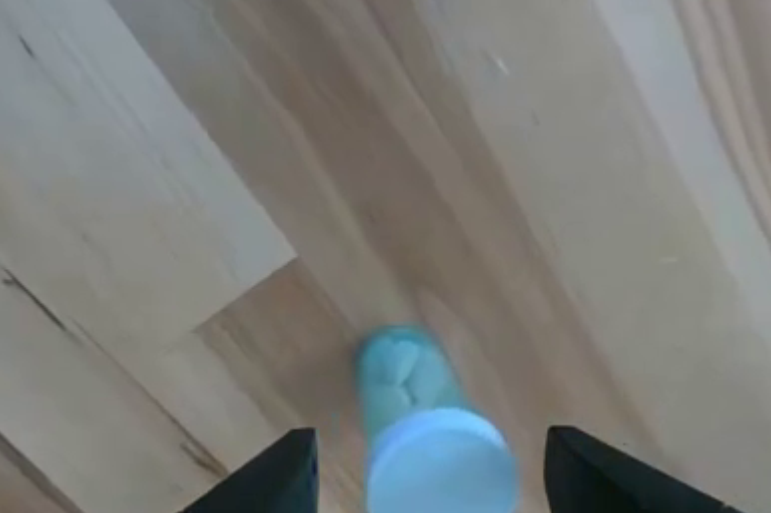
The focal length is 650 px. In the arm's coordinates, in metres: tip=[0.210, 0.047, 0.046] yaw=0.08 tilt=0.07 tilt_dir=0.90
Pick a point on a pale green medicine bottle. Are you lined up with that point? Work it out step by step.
Pale green medicine bottle: at (424, 446)
Where the gripper would land: (442, 452)
Offset right in the image: about -0.005 m
Offset up in the image: about 0.010 m
Image right, in the arm's axes = (cos(yaw), sin(yaw)) = (cos(0.08), sin(0.08)) = (0.997, 0.080)
Image up, in the arm's axes = (-sin(yaw), cos(yaw)) = (-0.080, 0.997)
Move = offset right * image right + offset up * image up = -0.005 * (0.997, 0.080) + 0.010 * (-0.080, 0.997) = (-0.006, 0.010) m
Goal = tip + move = (0.210, 0.047) + (-0.006, 0.010) = (0.204, 0.057) m
Length of the move = sqrt((-0.006)^2 + 0.010^2) = 0.012 m
Lined up (within 0.02 m)? 0.012 < 0.02, so yes
